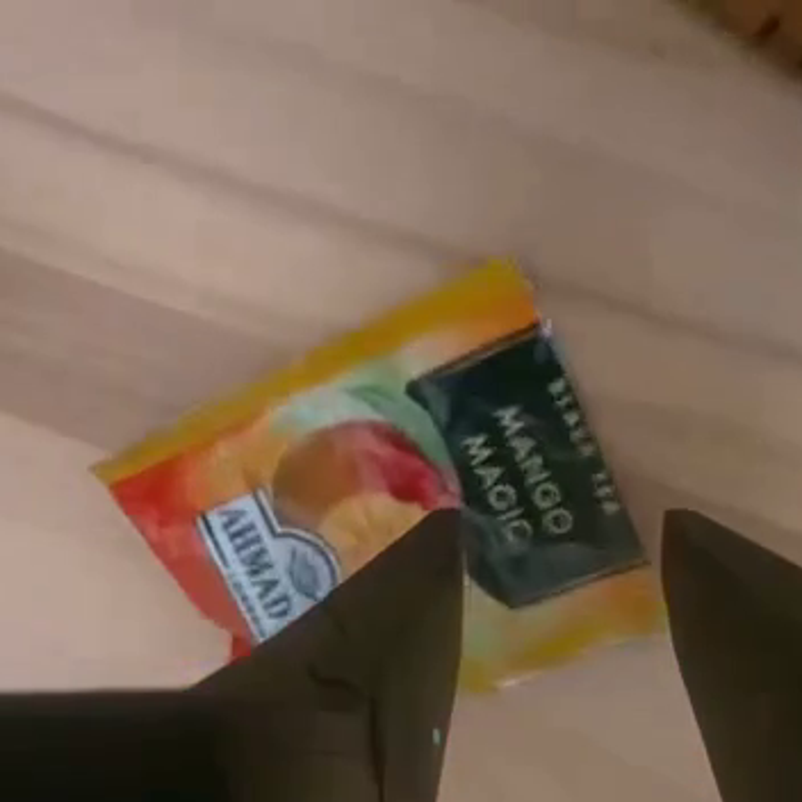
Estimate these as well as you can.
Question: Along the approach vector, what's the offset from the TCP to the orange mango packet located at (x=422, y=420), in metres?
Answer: 0.017 metres

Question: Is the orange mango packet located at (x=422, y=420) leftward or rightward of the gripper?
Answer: left

